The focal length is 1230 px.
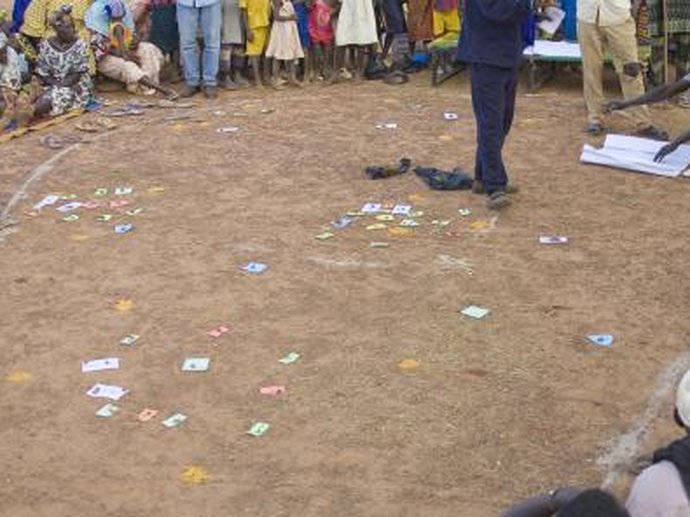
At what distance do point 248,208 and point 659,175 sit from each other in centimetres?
343

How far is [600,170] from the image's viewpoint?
34.2 ft

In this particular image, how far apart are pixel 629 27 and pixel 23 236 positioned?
19.2 ft

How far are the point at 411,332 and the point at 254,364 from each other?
973mm

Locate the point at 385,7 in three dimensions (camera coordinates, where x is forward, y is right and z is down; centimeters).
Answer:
(1457, 48, -294)

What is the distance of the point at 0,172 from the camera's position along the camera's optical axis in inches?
440

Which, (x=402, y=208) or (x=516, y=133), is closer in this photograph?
(x=402, y=208)

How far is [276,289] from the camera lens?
824 centimetres

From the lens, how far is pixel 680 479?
3.84m

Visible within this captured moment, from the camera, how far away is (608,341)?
23.6ft

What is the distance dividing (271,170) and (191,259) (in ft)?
7.12

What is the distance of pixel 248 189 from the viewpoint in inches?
406

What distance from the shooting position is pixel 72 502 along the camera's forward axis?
5963 millimetres

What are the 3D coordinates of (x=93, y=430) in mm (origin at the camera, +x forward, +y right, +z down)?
(6608, -1306, 901)

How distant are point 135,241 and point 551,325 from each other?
3.37 metres

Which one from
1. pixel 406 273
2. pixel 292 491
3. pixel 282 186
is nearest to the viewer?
pixel 292 491

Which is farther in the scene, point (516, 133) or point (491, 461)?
point (516, 133)

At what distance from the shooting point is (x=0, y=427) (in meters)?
6.73

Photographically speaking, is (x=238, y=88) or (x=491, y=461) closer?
(x=491, y=461)

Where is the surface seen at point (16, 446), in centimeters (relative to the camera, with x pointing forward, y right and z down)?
(651, -167, 96)

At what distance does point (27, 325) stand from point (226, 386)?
1681mm

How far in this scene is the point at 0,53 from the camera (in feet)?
41.2

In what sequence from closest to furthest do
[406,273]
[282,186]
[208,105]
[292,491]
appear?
[292,491], [406,273], [282,186], [208,105]
